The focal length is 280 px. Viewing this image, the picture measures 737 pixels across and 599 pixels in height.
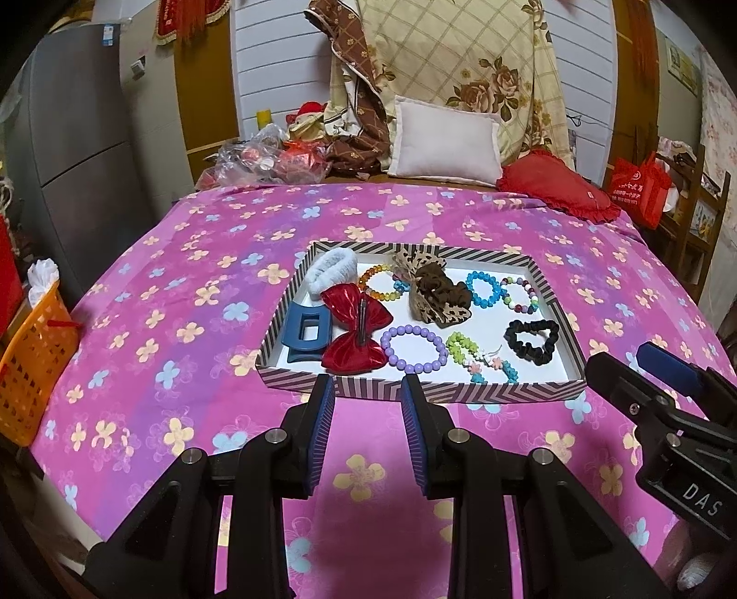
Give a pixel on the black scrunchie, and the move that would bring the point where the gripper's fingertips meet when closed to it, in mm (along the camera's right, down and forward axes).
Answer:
[533,341], offset (197, 3, 165)

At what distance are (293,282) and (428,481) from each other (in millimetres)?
300

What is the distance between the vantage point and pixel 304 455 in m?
0.072

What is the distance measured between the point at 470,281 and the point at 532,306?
0.093 metres

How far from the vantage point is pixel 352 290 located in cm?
31.3

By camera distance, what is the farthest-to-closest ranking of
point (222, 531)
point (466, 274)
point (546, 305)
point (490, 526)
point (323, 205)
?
point (323, 205), point (466, 274), point (546, 305), point (222, 531), point (490, 526)

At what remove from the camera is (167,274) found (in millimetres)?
432

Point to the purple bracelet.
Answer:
(413, 349)

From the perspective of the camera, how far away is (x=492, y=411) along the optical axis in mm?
238

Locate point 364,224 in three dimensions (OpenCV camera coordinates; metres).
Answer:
(-0.008, -0.163, 0.527)

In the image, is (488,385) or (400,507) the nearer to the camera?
(400,507)

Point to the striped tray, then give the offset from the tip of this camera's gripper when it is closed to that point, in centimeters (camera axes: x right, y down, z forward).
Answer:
(460, 391), offset (7.9, 3.6, 9.7)

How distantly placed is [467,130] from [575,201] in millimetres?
470

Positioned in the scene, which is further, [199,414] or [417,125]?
[417,125]

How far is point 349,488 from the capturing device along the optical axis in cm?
19.2

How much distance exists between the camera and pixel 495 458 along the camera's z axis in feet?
0.214

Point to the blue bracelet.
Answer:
(484, 289)

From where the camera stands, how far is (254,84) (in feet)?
2.867

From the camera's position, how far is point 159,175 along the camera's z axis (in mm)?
1148

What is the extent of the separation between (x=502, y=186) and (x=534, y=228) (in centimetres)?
35.5

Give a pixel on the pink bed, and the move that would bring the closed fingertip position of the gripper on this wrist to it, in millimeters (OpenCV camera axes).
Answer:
(184,295), offset (-289, -57, 248)

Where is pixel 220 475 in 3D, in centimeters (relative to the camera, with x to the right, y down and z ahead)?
(-4.2, 4.8, 6.3)

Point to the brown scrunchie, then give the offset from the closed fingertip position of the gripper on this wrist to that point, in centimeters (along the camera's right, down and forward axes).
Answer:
(435, 288), offset (7.8, -5.9, 19.3)
